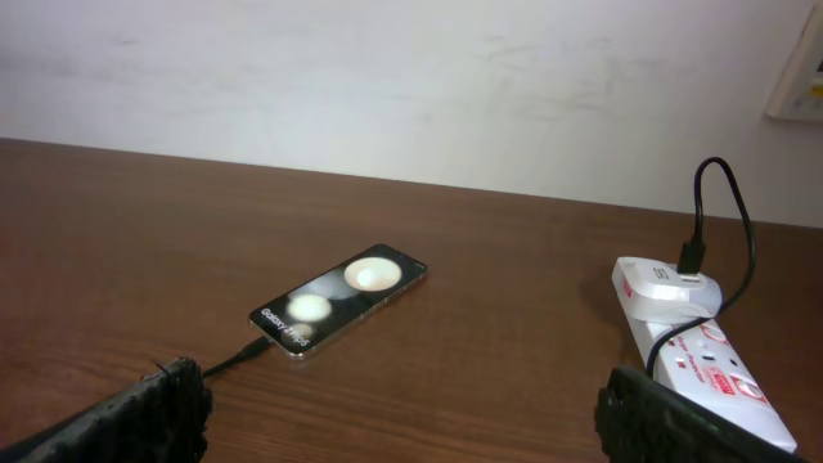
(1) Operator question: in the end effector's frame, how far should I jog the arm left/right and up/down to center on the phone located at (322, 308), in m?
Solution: Left by 0.076 m / down by 0.141 m.
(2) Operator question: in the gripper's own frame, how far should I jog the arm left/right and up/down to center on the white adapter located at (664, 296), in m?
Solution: Right by 0.200 m / down by 0.111 m.
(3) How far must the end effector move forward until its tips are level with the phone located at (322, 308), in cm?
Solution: 23.0 cm.
